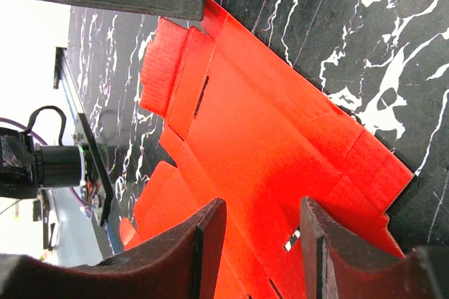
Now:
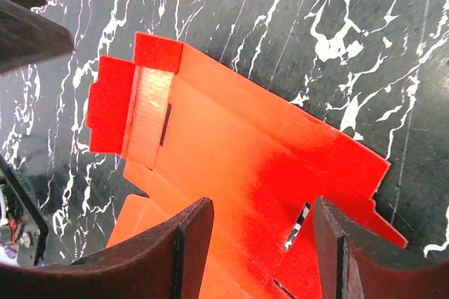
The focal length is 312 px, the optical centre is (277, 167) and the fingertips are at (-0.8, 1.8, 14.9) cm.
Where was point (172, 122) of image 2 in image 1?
[206, 95]
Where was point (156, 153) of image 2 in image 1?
[189, 125]
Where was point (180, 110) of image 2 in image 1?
[214, 83]
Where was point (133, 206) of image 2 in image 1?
[162, 173]
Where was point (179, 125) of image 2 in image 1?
[212, 99]
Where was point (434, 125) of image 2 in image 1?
out of view
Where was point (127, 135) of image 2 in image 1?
[169, 102]
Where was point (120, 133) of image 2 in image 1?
[163, 99]
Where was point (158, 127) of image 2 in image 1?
[194, 98]
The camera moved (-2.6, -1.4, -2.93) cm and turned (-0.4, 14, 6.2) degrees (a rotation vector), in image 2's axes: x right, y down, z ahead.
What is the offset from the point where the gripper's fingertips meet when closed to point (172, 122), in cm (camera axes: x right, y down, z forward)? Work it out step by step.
Match in image 1: (206, 95)
Lens distortion: small
With the camera's turn undone = (206, 95) rotated by (0.4, -14, -6.2) degrees = (111, 99)
Disparity in x = 111 - 172 = -61 px
Pixels from centre = 111 - 277 = -166 px
Depth = (focal length * move right - pixels from centre * move ahead) / disparity = (312 * (-2.6) - (-166) * (-2.93)) / (-61) = (-811.2 - 486.38) / (-61) = -1297.58 / (-61) = 21.3 cm
Right of the camera = (x - centre x) * depth / focal length = (172 - 277) * 21.3 / 312 = -7.2 cm
Down from the camera = (y - centre y) * depth / focal length = (122 - 167) * 21.3 / 312 = -3.1 cm
From the fingertips = (right, down, depth) - fingertips = (-7.2, -3.1, 21.3) - (-0.8, 1.8, 14.9) = (-6.4, -4.9, 6.4) cm
Would closing now pinch that exact spot? no
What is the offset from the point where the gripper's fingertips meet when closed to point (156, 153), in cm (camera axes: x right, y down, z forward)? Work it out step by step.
Match in image 1: (189, 125)
Lens distortion: small
With the camera's turn undone = (189, 125) rotated by (0.4, -14, -6.2) degrees = (94, 133)
Disparity in x = 94 - 156 = -62 px
Pixels from centre = 94 - 277 = -183 px
Depth = (focal length * move right - pixels from centre * move ahead) / disparity = (312 * (-2.6) - (-183) * (-2.93)) / (-62) = (-811.2 - 536.19) / (-62) = -1347.39 / (-62) = 21.7 cm
Right of the camera = (x - centre x) * depth / focal length = (156 - 277) * 21.7 / 312 = -8.4 cm
Down from the camera = (y - centre y) * depth / focal length = (153 - 167) * 21.7 / 312 = -1.0 cm
From the fingertips = (right, down, depth) - fingertips = (-8.4, -1.0, 21.7) - (-0.8, 1.8, 14.9) = (-7.6, -2.8, 6.8) cm
Would closing now pinch that exact spot? no
